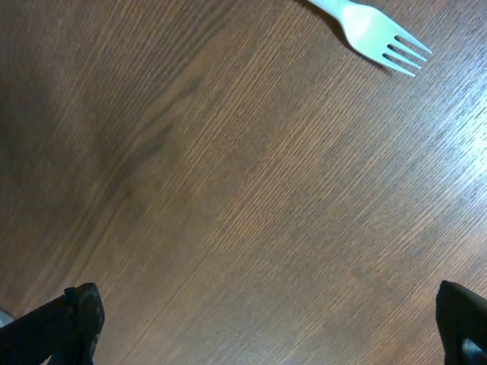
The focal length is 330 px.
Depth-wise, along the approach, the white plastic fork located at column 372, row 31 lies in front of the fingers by 154 mm.
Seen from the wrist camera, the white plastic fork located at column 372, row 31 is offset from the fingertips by 69 mm right.
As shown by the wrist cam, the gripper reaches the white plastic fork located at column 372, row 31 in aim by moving up.
